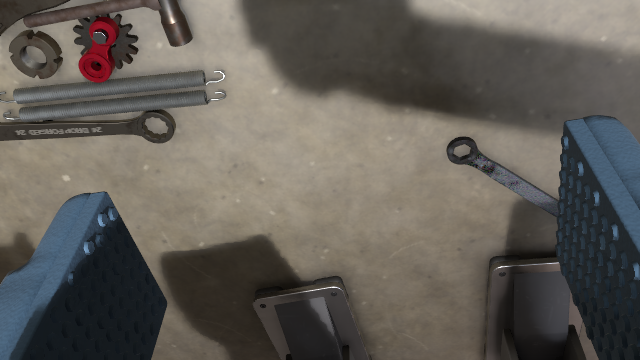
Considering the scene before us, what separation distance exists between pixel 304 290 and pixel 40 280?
66.3 centimetres

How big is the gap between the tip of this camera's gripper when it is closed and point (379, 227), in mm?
590

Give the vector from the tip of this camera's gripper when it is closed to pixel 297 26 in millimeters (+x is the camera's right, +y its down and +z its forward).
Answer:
(-26, -157, 427)

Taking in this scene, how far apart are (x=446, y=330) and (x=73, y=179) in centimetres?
53.8

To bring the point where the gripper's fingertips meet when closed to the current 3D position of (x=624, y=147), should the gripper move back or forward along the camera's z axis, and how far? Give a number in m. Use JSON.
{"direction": "back", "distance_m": 0.029}

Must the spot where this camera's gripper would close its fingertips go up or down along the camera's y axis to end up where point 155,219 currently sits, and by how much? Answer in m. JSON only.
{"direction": "down", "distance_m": 0.039}

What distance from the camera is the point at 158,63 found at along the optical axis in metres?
0.59

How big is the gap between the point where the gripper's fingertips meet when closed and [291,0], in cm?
44.9

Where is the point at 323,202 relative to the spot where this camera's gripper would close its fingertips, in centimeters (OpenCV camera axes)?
(0.0, 1.7, 56.1)

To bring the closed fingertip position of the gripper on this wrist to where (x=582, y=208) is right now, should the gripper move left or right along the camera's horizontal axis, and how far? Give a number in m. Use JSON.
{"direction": "right", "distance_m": 0.044}

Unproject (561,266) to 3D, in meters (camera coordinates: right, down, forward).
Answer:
(0.053, 0.019, 0.128)

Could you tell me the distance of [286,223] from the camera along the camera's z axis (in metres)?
0.71

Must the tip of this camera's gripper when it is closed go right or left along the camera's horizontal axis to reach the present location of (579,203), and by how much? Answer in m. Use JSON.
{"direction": "right", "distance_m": 0.045}

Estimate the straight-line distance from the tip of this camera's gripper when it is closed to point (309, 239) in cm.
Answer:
60.3

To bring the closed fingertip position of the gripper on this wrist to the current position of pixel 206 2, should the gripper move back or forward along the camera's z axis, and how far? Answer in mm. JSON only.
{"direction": "forward", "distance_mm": 415}

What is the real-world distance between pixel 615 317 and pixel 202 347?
0.84m

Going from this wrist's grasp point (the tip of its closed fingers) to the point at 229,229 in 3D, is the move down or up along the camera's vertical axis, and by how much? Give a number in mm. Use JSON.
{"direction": "down", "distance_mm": 52}

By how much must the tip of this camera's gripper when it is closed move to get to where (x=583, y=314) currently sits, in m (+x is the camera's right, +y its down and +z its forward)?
(0.048, 0.017, -0.015)

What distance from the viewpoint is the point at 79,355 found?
0.354 ft

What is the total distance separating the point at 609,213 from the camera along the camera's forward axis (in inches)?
3.71
